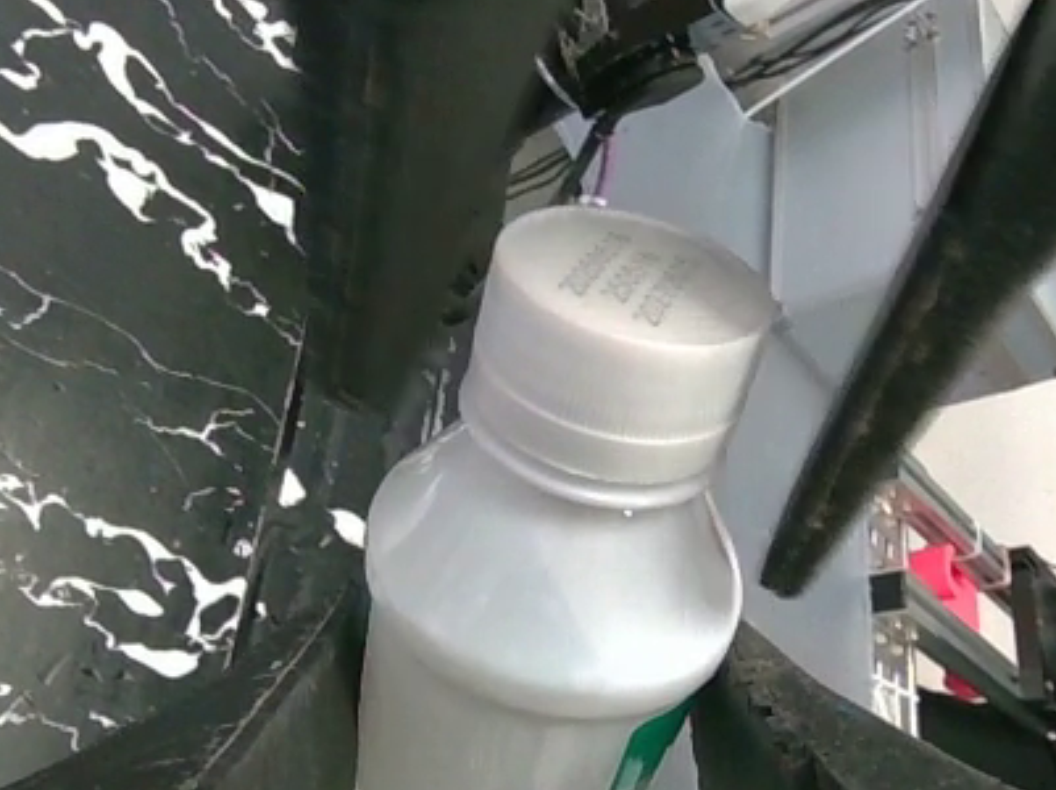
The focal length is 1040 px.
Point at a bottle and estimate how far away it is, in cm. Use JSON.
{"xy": [549, 551], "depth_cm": 10.6}
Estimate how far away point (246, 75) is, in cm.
39.5
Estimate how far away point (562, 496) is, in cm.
10.2
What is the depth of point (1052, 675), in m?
0.891
